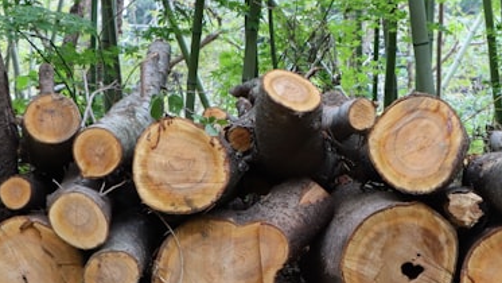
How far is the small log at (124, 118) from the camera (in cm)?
255.9
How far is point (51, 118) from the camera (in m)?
2.637
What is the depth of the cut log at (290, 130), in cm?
261.3
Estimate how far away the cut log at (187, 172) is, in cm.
252.7
